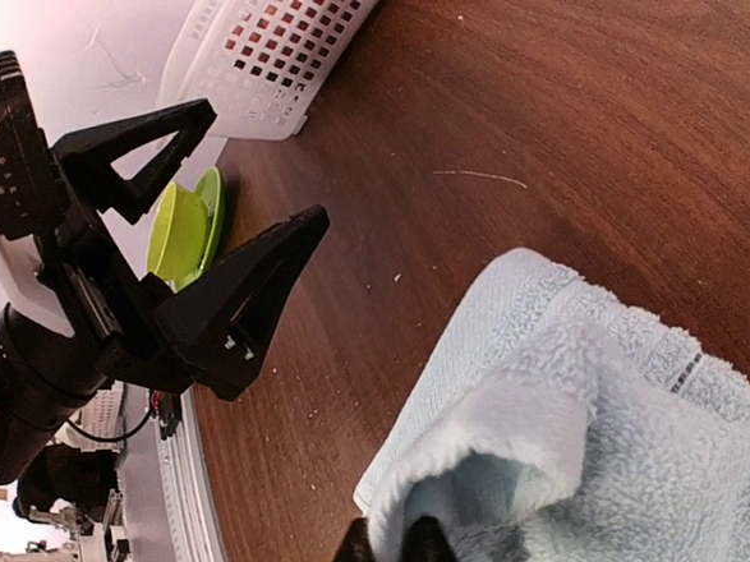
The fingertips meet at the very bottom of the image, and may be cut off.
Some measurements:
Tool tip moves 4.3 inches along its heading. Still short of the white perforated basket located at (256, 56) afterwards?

yep

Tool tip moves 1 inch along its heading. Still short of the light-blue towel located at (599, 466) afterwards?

nope

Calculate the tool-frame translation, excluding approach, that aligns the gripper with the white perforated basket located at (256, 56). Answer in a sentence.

The alignment correction needed for the white perforated basket located at (256, 56) in gripper coordinates is 3.5 inches to the left and 5.4 inches up.

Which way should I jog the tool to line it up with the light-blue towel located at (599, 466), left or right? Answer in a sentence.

From the hand's current position, the light-blue towel located at (599, 466) is to the right.

